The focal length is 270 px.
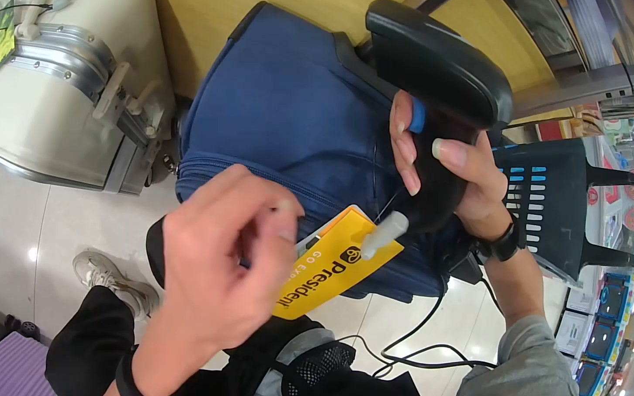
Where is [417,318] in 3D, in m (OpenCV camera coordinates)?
(0.379, 0.430, 0.867)

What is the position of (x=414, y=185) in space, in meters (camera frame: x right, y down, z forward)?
(0.069, -0.009, 0.181)

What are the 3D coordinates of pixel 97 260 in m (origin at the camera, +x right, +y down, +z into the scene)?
(-0.556, 0.151, 0.503)

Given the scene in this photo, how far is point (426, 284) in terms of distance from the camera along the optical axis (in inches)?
10.28

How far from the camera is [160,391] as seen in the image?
0.125m

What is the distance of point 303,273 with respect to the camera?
227 mm

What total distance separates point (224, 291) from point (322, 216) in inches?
4.31

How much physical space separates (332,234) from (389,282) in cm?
10.1

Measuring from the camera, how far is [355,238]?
0.208m

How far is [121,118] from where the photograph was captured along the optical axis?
282mm

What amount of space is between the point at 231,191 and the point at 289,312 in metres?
0.186

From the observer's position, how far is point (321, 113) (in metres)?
0.192

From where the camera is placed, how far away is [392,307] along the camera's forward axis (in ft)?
2.832

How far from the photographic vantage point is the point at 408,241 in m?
0.249

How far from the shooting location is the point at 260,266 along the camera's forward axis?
0.409ft
